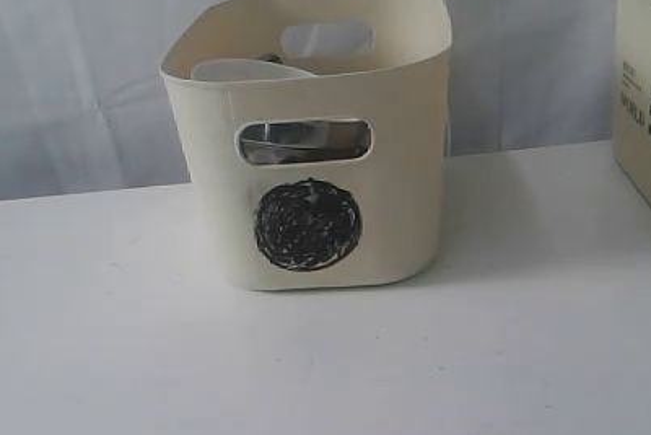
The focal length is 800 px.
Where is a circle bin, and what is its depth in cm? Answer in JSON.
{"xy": [303, 219], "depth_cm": 49.2}
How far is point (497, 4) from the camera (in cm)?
70.9
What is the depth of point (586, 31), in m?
0.722
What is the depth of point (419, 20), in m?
0.625
